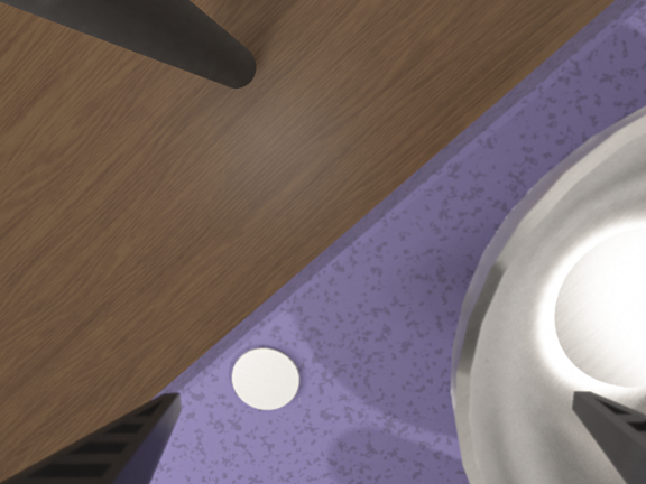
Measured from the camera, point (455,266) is 155 millimetres away.
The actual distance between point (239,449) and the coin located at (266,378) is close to 32 millimetres.
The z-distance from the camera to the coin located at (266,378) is 164 millimetres.
